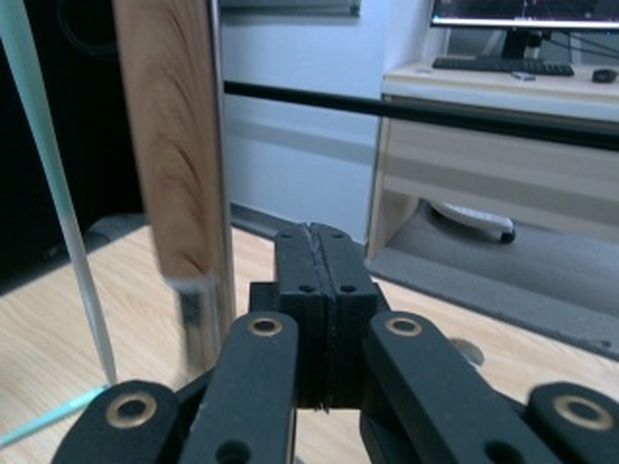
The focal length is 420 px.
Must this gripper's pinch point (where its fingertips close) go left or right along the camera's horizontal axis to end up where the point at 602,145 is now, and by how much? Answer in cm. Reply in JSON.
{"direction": "right", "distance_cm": 61.9}

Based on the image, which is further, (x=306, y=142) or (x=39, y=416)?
(x=306, y=142)

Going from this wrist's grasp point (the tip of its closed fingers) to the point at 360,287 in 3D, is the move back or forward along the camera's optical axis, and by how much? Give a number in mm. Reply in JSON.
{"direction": "back", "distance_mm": 31}

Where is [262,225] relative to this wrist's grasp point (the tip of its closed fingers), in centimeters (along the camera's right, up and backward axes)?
(-22.2, 3.8, -182.6)

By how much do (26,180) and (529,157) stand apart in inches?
64.33

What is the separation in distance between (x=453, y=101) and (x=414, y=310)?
3.131 ft

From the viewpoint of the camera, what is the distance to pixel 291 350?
63mm

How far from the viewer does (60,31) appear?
1.300 metres

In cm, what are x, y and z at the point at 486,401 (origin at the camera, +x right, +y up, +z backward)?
(2.2, -2.1, -5.5)

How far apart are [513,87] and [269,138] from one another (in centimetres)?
90.6

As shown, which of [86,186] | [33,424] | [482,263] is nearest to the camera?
[33,424]

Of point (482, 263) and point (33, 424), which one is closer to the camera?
point (33, 424)

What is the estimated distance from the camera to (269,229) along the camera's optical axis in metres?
1.899

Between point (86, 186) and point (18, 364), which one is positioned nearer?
point (18, 364)

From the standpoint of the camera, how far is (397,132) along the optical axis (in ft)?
4.907

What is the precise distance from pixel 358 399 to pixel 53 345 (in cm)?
51.3

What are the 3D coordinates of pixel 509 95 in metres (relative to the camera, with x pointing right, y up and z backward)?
(0.561, 0.385, -1.232)

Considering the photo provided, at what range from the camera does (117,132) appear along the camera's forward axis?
1619 millimetres

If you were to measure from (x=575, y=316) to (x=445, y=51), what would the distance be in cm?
120.2

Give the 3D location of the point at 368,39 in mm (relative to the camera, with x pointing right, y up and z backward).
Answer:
(189, 627, -1385)

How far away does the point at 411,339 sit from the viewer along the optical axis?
6.8 cm

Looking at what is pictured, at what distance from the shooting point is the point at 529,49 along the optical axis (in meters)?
1.638

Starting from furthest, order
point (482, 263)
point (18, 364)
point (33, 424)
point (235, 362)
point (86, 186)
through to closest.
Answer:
point (482, 263) → point (86, 186) → point (18, 364) → point (33, 424) → point (235, 362)

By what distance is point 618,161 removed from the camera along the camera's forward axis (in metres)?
1.213

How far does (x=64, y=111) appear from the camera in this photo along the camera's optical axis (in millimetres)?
1403

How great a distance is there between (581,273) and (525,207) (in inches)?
21.39

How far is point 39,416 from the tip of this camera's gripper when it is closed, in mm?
420
